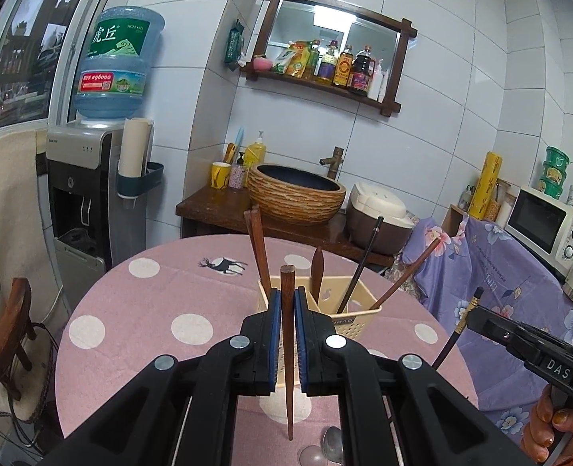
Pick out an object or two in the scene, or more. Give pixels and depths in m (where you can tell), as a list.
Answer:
- white microwave [547, 228]
- reddish-brown wooden chopstick [287, 348]
- pink polka-dot tablecloth [136, 308]: 0.352 m

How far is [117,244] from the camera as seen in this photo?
70.4cm

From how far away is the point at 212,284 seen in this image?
18.60 inches

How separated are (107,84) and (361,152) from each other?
3.611 ft

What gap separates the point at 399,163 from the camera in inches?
44.05

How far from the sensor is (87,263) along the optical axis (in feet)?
2.082

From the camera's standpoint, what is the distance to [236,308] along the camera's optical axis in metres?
0.430

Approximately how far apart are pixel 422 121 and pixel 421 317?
989 mm

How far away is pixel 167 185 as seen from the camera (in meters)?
0.821

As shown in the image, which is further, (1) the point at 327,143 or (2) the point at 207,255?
(1) the point at 327,143

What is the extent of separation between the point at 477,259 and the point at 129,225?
145.2 centimetres

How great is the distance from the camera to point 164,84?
26.34 inches

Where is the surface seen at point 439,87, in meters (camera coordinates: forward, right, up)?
(0.925, 0.797, 0.757)

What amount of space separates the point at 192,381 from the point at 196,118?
864 millimetres

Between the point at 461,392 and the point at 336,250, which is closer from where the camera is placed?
the point at 461,392

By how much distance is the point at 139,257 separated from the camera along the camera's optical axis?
0.476 meters

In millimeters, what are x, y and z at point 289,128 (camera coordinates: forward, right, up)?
(1092, 12, 496)
